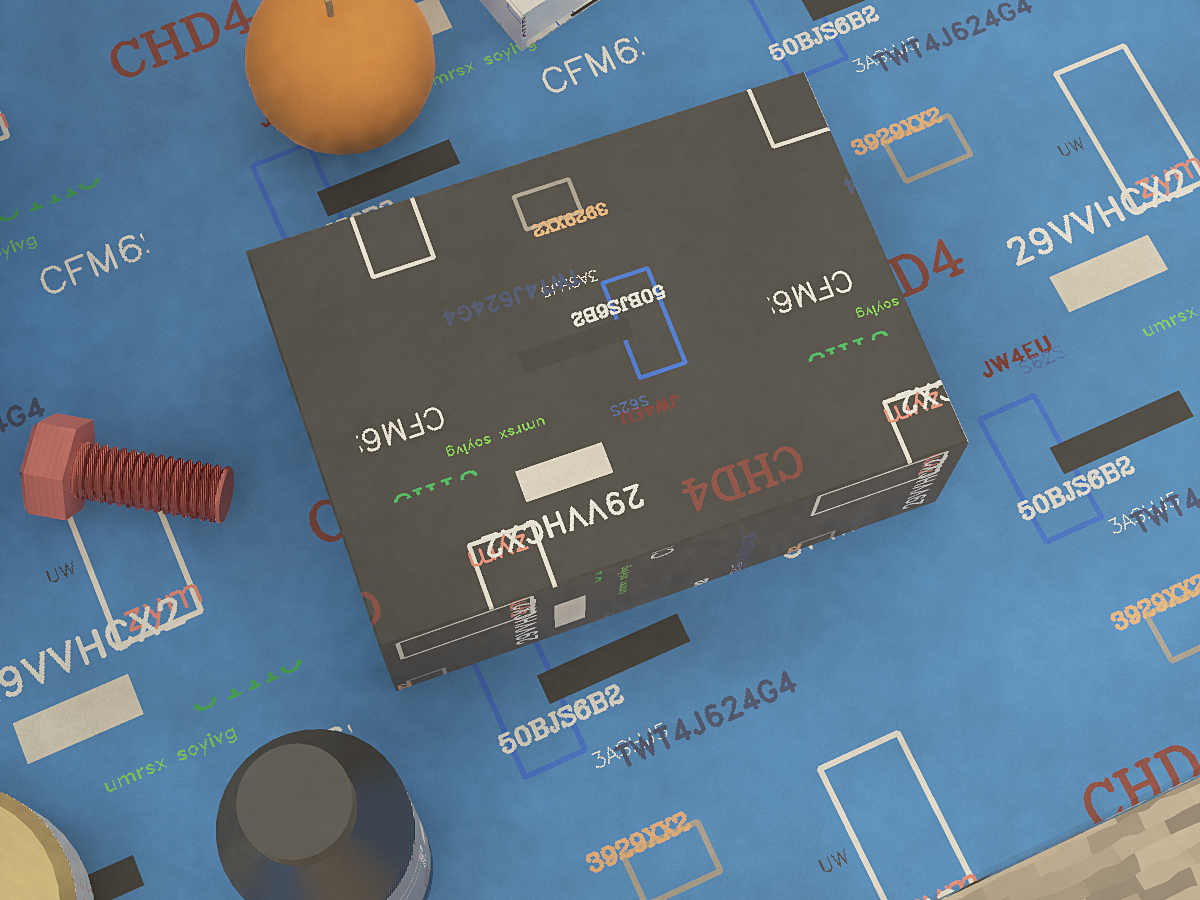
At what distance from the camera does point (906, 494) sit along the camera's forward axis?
685mm

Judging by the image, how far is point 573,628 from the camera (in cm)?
69.3

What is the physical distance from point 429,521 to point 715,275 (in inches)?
4.81

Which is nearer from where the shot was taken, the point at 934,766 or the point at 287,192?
the point at 934,766

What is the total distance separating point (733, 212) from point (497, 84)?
0.130 m

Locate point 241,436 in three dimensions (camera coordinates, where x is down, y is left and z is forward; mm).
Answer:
(-5, 123, 714)

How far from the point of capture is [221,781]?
67.6 centimetres

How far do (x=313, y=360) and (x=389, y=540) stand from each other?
6.5 centimetres

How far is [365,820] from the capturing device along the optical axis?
0.555 meters

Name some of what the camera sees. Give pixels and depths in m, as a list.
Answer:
- bottle [321,824]: 0.533 m

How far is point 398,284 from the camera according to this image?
66.4cm

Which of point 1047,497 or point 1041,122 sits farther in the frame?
point 1041,122

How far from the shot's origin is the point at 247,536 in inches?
27.67

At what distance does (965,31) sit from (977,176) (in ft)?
0.195

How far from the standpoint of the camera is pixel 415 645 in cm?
63.9

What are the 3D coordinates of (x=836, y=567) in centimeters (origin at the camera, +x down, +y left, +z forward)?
(4.0, -8.0, 70.2)

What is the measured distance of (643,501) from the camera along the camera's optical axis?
2.106ft

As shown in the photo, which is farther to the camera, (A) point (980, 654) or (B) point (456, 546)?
(A) point (980, 654)
